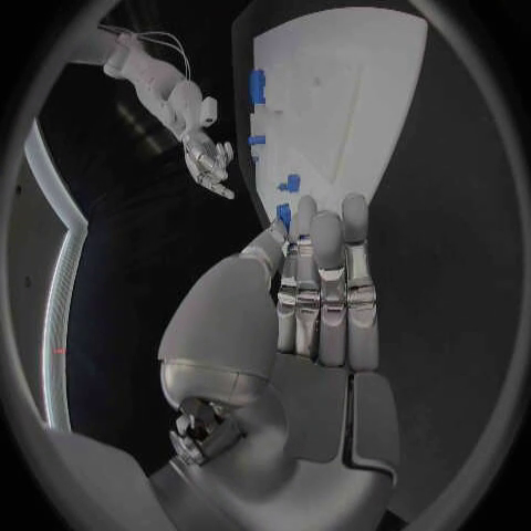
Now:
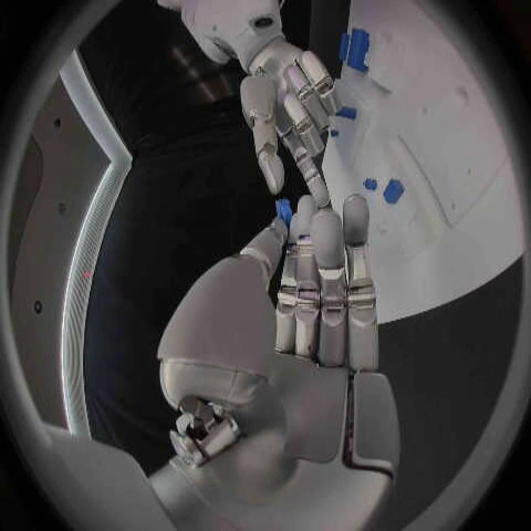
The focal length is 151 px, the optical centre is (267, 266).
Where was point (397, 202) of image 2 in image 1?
[301, 192]
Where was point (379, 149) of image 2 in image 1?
[283, 159]
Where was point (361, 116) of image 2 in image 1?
[268, 139]
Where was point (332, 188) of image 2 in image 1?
[266, 205]
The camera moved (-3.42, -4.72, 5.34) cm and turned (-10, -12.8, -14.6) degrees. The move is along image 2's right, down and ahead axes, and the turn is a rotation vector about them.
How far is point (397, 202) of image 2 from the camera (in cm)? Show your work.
Same point in image 1: (301, 192)
Lens distortion: too large to triangulate
Estimated depth ≈ 14.5 cm
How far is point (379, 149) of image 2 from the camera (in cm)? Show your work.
Same point in image 1: (283, 159)
Lens distortion: too large to triangulate
Estimated depth ≈ 15.5 cm
